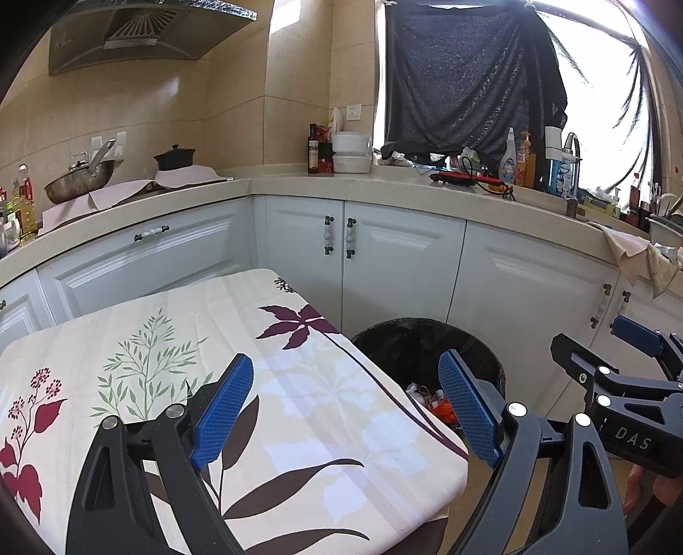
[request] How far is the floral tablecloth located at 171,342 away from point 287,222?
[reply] 24.5 inches
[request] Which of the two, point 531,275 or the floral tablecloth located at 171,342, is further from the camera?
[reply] point 531,275
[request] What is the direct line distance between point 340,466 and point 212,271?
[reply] 32.7 inches
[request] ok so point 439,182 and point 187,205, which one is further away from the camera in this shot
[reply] point 439,182
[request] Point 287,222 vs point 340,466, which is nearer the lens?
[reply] point 340,466
